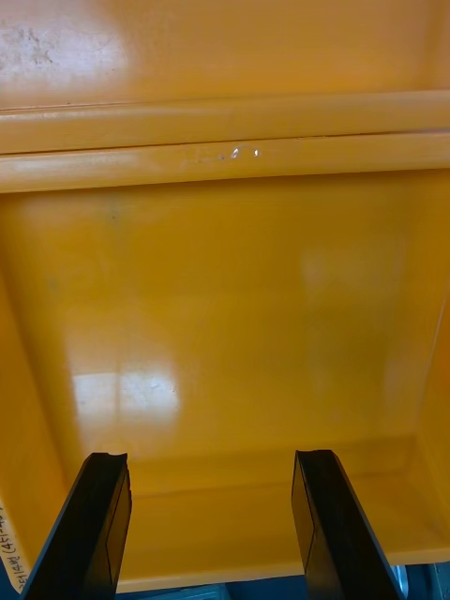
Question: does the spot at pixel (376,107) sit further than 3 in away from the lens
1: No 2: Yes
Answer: 2

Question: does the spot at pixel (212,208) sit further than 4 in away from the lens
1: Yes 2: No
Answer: 1

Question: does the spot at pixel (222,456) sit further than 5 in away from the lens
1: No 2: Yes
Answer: 2

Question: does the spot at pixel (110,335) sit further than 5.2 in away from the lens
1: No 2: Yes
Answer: 2

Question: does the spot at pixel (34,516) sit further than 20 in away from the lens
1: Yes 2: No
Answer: 2

